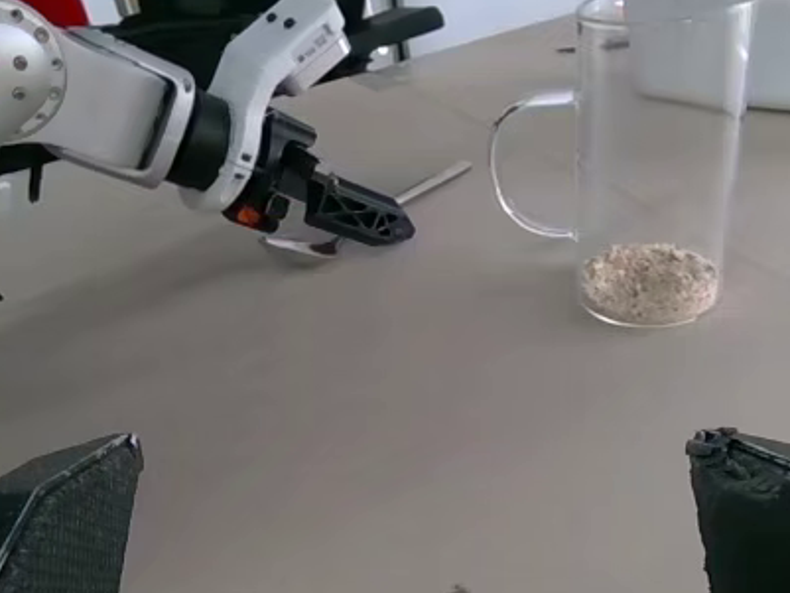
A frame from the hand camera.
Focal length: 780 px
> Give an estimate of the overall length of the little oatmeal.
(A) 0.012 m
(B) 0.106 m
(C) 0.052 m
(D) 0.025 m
C
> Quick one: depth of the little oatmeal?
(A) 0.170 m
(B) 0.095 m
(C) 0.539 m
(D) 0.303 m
D
